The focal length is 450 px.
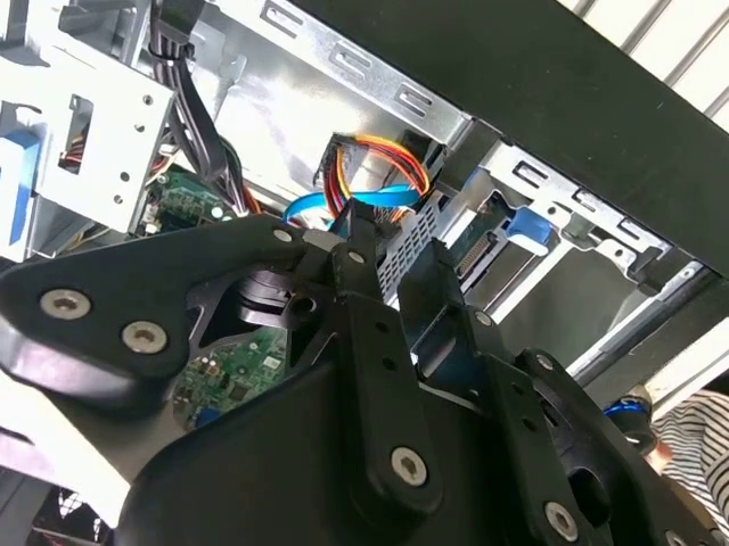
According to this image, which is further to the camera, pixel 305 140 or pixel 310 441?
pixel 305 140

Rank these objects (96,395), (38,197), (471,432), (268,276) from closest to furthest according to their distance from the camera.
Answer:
(96,395) < (471,432) < (268,276) < (38,197)

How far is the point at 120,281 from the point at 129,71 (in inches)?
3.88

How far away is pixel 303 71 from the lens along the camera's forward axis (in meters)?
0.292

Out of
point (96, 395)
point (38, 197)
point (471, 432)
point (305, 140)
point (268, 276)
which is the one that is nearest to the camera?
point (96, 395)

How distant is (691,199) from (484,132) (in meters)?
0.074

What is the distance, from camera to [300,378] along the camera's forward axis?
79 millimetres

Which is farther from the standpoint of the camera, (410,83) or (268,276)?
(410,83)

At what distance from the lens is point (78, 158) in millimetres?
160

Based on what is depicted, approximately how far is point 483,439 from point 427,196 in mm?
167

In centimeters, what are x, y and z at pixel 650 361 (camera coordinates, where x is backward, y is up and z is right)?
(-18.9, -3.8, 12.2)

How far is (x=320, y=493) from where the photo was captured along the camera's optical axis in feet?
0.203

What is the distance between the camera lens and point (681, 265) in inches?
6.65

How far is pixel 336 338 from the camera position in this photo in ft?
0.297

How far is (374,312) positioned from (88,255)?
0.053 m

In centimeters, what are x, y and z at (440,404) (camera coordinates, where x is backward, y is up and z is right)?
(-8.8, -2.6, 1.5)

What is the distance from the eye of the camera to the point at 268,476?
6.0cm

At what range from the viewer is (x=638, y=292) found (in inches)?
7.42

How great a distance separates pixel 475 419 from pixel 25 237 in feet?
0.598

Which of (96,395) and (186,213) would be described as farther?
(186,213)

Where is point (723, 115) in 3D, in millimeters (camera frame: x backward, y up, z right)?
(-308, 108, 250)

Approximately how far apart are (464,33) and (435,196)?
0.109 metres

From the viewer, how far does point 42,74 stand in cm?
14.1
